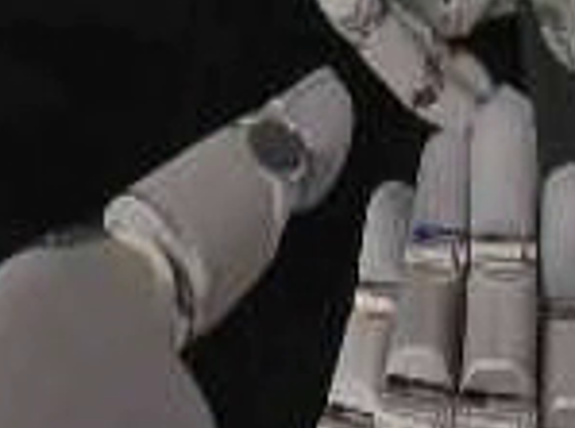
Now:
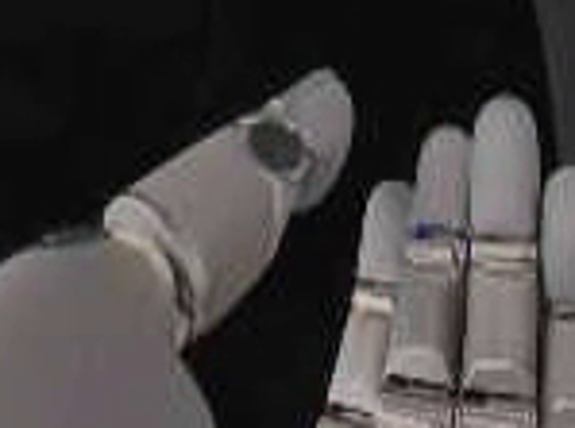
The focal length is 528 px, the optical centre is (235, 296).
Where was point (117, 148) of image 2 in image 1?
[106, 138]
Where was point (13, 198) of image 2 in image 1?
[2, 183]
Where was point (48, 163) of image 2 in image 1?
[37, 150]
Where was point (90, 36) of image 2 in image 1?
[83, 25]
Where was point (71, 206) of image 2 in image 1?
[69, 202]
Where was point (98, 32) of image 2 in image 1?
[91, 21]
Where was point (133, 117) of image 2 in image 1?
[123, 108]
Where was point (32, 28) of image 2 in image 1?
[26, 14]
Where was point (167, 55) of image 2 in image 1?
[159, 48]
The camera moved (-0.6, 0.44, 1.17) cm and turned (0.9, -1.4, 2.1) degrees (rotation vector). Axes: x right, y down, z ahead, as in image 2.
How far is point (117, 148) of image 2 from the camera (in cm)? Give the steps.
In image 1: (106, 138)
Lens distortion: too large to triangulate
Estimated depth ≈ 82.5 cm
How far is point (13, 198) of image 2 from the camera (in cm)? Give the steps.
In image 1: (2, 183)
Lens distortion: too large to triangulate
Estimated depth ≈ 84.0 cm
